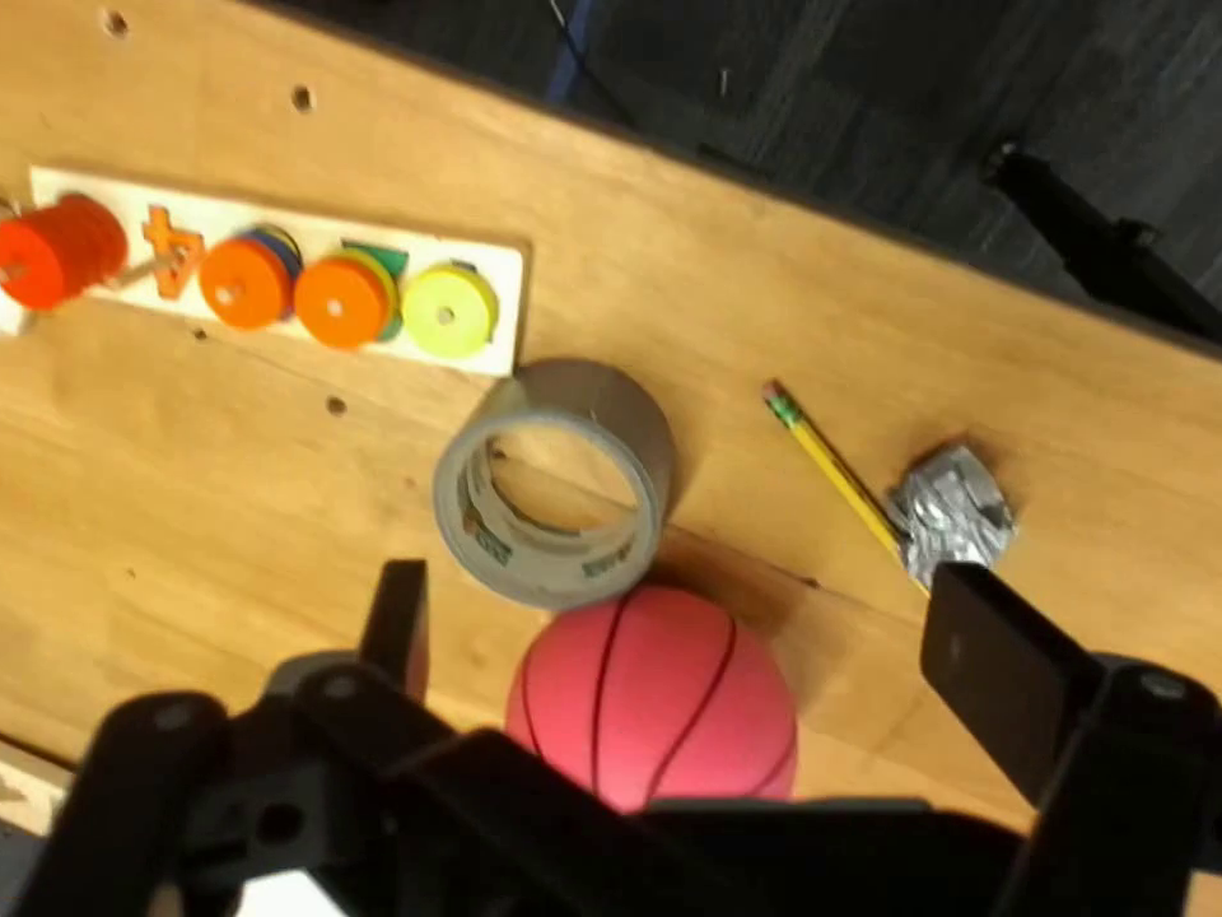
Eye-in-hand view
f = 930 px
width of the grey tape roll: 8.4 centimeters
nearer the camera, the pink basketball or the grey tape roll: the pink basketball
